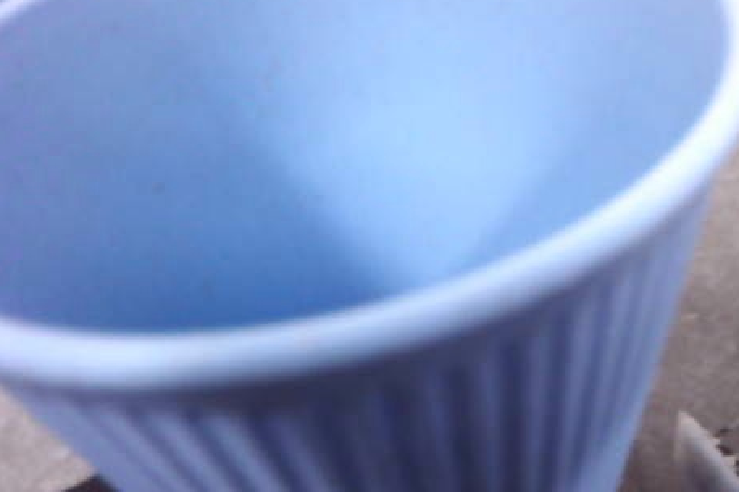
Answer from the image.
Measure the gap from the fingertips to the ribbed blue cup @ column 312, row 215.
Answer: 49 mm
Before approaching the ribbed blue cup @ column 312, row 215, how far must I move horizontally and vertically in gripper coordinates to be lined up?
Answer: left: 23 mm and up: 43 mm
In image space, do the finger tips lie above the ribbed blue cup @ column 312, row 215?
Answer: no
